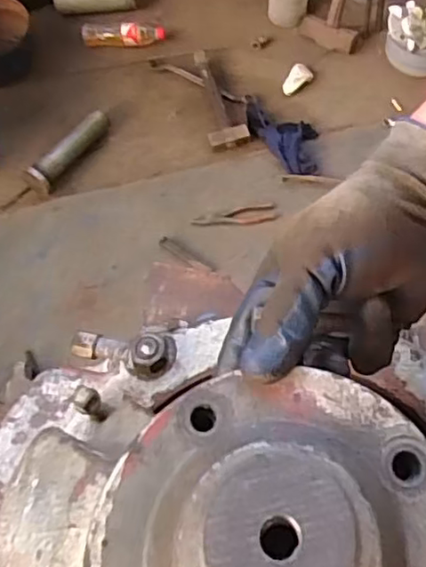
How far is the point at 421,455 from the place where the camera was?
0.884 ft

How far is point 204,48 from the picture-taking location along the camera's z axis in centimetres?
162.4

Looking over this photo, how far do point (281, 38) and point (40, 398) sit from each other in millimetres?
1391

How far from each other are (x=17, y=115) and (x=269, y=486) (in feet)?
5.108

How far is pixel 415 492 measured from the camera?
26.4 cm

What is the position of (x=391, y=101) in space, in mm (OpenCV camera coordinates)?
(468, -476, 1523)

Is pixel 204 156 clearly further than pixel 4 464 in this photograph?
Yes

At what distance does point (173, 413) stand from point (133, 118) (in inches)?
53.30

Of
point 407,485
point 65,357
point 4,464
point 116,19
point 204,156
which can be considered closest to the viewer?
point 407,485

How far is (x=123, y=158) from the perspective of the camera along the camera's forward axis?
1.488 metres

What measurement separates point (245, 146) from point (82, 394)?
1.148m

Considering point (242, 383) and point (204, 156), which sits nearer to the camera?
point (242, 383)

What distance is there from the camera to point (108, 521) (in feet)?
0.895

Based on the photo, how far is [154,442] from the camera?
0.284 meters

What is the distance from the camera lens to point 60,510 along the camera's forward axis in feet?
1.030

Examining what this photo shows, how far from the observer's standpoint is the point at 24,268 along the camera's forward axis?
1362 millimetres

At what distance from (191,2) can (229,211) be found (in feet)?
2.312

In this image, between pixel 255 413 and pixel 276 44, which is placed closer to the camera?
pixel 255 413

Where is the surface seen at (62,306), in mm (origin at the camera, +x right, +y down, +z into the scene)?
(-313, 44, 1334)

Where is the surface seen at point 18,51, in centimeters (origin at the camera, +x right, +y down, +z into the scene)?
(-51.7, -61.7, 161.7)

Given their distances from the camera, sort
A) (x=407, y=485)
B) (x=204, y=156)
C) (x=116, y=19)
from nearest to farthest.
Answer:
(x=407, y=485) → (x=204, y=156) → (x=116, y=19)

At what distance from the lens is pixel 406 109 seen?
1492 mm

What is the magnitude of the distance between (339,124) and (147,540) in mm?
1378
